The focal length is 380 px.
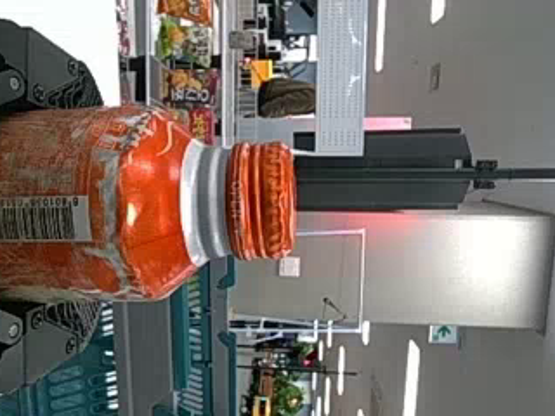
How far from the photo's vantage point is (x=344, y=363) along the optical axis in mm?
7118

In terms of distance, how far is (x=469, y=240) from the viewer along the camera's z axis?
235.0 centimetres

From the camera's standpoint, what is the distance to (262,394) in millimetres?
7163

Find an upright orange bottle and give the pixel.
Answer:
(155, 208)

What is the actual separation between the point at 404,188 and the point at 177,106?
100.2 cm

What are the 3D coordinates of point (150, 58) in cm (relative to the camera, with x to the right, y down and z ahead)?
(-45.4, -53.5, 129.7)

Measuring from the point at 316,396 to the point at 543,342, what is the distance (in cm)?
559.0

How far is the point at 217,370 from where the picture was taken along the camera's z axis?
24.02 inches

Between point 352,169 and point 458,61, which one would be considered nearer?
point 352,169

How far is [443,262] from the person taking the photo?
2369 mm

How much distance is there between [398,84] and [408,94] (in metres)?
0.499

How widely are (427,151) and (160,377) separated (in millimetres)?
1536

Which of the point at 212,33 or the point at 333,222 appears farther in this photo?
the point at 333,222

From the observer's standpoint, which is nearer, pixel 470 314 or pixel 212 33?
pixel 212 33

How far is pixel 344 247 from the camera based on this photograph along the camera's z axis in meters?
2.372

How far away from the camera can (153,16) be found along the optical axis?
1.451 meters

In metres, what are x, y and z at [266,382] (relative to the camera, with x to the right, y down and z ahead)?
(-0.226, 3.313, 7.133)

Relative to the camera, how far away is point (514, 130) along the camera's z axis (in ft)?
9.218
